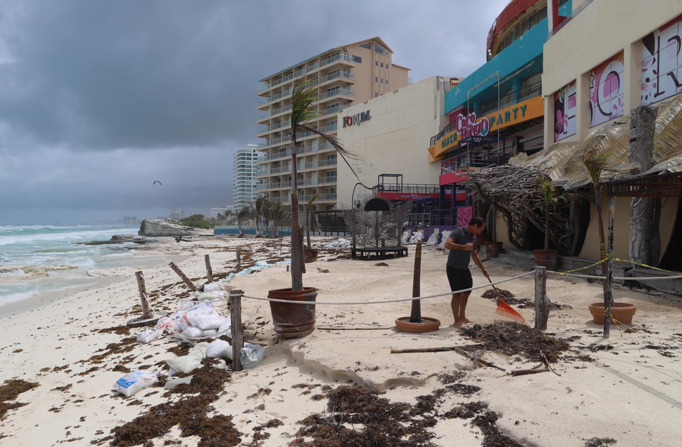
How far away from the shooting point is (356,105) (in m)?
45.0

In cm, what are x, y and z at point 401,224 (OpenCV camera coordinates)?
(253, 3, 1673)

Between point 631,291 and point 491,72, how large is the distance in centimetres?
2171

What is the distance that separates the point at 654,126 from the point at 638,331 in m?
4.80

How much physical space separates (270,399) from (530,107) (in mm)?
21907

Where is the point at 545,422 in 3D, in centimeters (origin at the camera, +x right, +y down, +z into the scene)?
(151, 147, 296)

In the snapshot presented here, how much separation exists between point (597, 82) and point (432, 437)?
473 inches

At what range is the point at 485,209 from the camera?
16922 millimetres

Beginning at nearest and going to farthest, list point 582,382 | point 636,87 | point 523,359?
1. point 582,382
2. point 523,359
3. point 636,87

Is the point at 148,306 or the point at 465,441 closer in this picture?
the point at 465,441

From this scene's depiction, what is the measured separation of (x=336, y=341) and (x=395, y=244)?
12.0m

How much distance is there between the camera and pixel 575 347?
14.9 ft

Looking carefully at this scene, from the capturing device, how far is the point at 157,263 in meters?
24.3

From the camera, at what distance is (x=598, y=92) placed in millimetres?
11266

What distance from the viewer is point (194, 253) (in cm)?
2931

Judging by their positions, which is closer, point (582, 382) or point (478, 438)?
point (478, 438)

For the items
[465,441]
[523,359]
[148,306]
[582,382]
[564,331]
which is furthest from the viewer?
[148,306]

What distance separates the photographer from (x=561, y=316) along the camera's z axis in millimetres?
6301

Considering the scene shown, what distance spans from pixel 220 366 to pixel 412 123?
118 feet

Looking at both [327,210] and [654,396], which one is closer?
[654,396]

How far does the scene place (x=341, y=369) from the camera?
13.8 ft

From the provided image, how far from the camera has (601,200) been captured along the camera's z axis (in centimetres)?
1027

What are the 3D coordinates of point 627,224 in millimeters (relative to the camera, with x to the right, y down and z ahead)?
(6759, 16, 9453)
